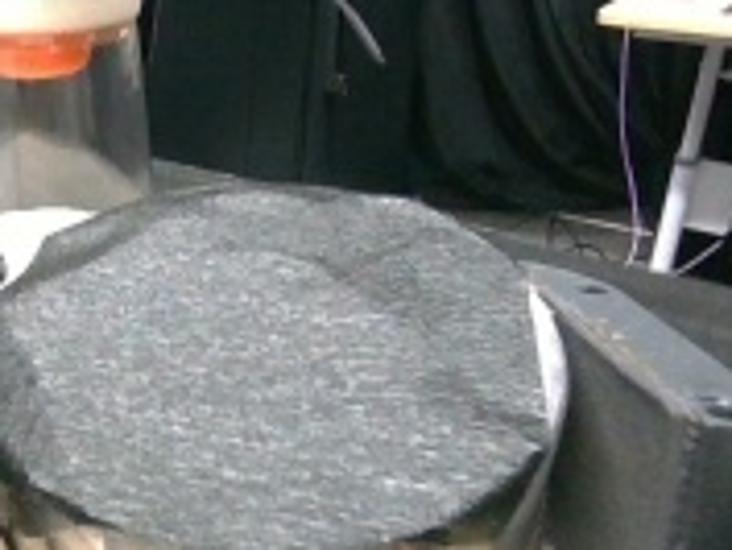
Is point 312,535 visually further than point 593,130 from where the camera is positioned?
No

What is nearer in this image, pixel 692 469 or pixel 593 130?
pixel 692 469

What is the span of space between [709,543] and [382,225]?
36 mm

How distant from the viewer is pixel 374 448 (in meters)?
0.062

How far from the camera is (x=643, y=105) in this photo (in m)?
2.148

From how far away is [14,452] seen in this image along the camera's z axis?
0.058 m

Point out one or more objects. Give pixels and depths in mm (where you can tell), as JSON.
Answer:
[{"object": "clear container", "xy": [26, 76]}, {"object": "round jar", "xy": [270, 386], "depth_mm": 65}]

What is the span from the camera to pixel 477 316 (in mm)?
74

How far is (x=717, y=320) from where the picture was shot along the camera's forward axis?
0.323m

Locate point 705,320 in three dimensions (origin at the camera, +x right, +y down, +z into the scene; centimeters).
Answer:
(10.7, 1.5, 32.2)

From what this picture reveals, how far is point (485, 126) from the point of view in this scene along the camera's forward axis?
237.3 cm

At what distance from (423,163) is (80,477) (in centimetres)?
242.7

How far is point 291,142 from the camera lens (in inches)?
69.65

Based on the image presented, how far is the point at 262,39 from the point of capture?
1704mm

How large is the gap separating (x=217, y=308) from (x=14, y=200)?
15.6cm

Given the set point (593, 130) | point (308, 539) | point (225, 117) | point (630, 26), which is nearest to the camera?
point (308, 539)

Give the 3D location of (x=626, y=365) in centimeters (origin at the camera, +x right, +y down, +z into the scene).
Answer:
(2.1, 0.7, 8.0)
